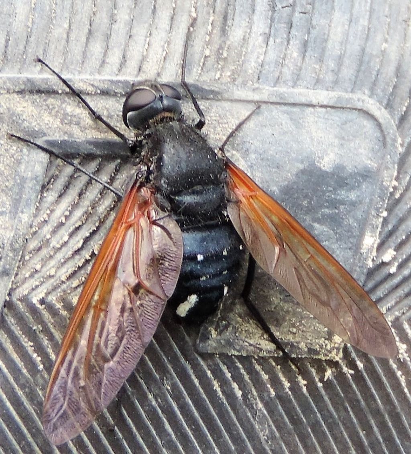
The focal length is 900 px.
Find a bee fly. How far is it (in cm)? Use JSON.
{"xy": [186, 260], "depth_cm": 6.5}
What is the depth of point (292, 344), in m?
0.069
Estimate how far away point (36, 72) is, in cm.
6.7
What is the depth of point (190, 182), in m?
0.066
